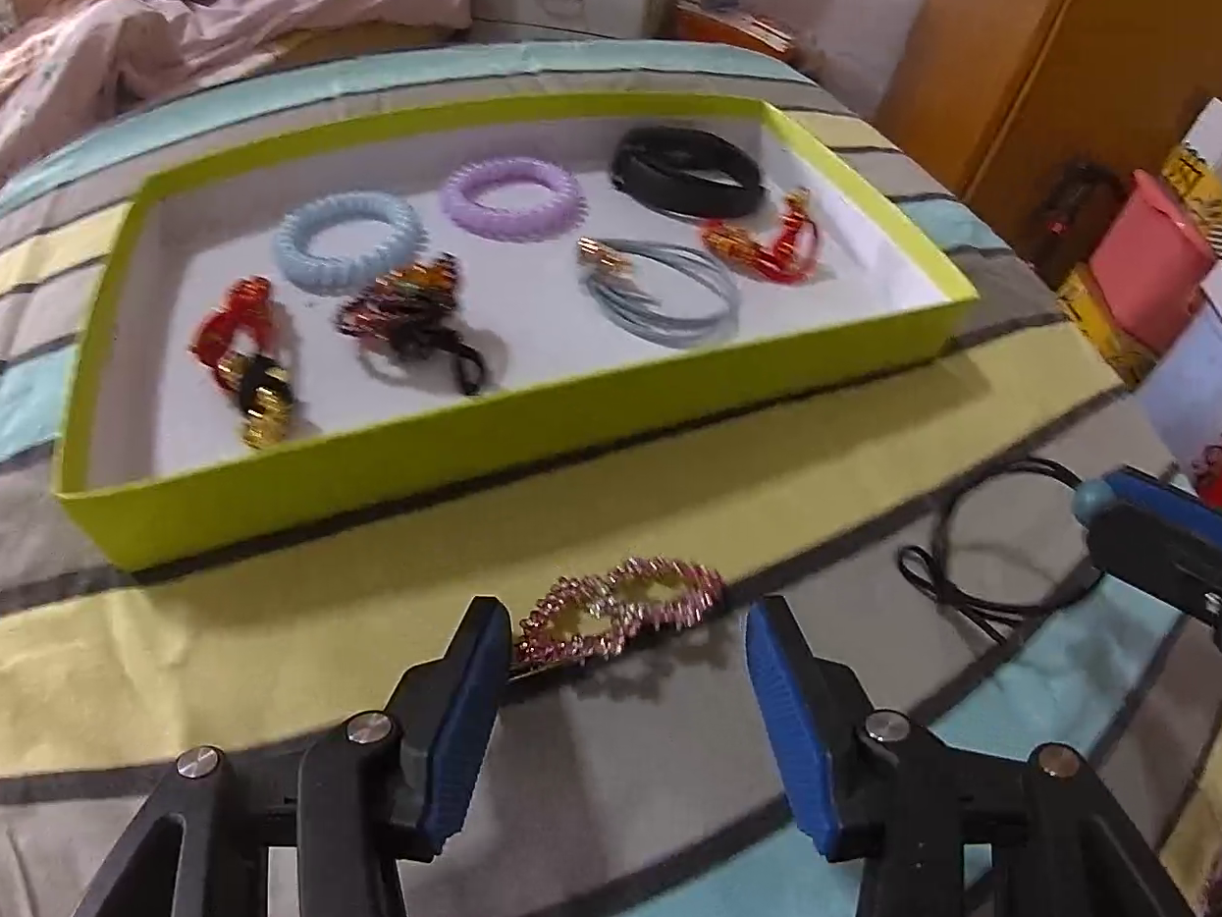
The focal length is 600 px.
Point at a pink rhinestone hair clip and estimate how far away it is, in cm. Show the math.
Pixel: (610, 598)
Edges: (604, 574), (625, 645)
Apparent size = sqrt((625 - 604)^2 + (645 - 574)^2) = 74 px
Real size: about 1.7 cm
Depth = focal length * real size / apparent size = 600 * 1.7 / 74 = 13.8 cm
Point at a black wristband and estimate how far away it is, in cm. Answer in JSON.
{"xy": [664, 168], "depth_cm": 21.6}
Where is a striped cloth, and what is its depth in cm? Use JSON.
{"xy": [626, 882], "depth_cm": 10.0}
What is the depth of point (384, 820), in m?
0.062
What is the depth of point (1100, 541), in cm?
11.1
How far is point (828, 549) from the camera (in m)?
0.155
